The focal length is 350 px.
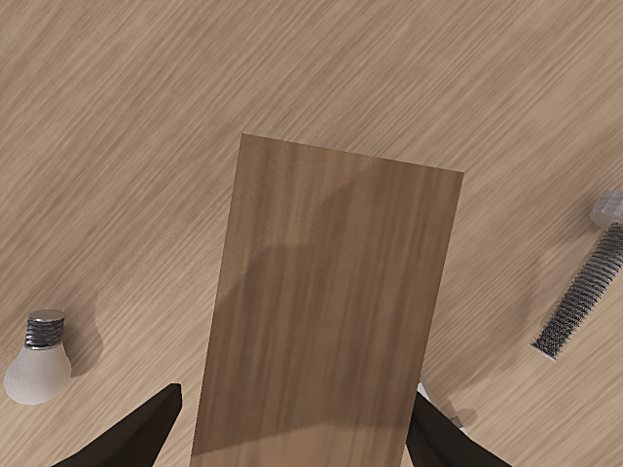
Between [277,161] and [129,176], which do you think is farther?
[129,176]

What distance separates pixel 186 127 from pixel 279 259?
10.9 cm

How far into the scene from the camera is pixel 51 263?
0.560 ft

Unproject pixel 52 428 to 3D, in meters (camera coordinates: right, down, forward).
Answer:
(-0.131, 0.099, 0.178)

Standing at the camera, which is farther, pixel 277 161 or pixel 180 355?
pixel 180 355

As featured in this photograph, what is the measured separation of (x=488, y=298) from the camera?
0.540 ft

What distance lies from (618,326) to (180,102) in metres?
0.228

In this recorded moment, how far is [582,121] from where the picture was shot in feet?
0.513

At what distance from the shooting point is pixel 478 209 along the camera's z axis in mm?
161

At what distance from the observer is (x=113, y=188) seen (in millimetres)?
166

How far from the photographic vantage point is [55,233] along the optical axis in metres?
0.169

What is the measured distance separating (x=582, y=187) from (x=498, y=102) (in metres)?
0.054

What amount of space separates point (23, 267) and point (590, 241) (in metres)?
0.268

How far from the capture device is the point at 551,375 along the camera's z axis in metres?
0.167

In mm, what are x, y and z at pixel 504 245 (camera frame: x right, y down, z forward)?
(89, 6, 162)

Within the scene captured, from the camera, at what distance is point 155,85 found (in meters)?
0.162

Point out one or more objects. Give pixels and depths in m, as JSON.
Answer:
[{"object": "block", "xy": [321, 307], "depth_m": 0.084}, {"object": "bolt", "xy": [588, 277], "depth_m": 0.146}, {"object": "bulb", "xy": [40, 360], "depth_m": 0.155}]
